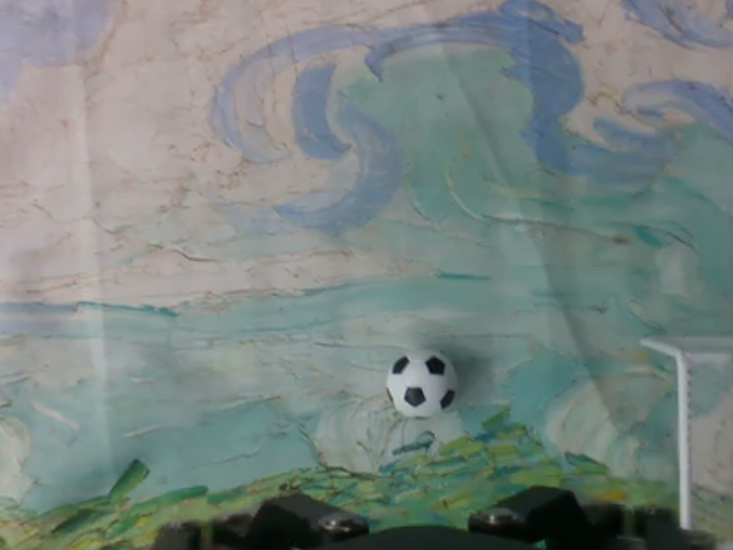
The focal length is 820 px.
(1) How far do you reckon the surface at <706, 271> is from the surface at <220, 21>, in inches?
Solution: Best guess: 11 in.
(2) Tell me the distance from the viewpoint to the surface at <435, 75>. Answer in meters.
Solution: The depth is 0.42 m.
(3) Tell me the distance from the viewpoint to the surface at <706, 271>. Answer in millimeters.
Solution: 409 mm, roughly.
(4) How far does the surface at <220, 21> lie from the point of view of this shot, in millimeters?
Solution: About 420 mm.
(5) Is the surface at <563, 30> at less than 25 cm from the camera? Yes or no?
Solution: No.
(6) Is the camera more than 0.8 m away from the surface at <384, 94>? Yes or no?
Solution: No.
